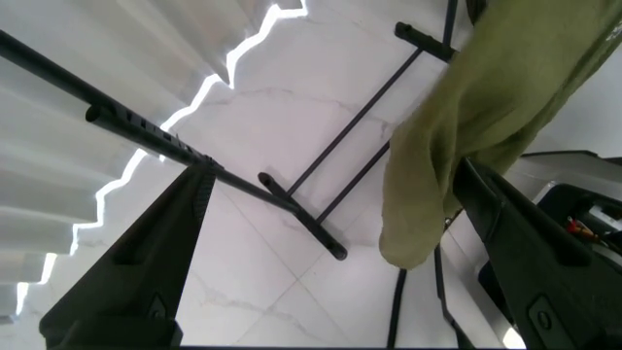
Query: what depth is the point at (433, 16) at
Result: Its depth is about 1099 millimeters.
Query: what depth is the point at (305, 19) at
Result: Its depth is about 1268 millimeters.
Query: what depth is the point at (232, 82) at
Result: Its depth is about 1282 millimeters.
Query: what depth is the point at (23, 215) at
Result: Its depth is about 1054 millimeters.
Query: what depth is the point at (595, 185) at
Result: Its depth is about 613 millimeters.
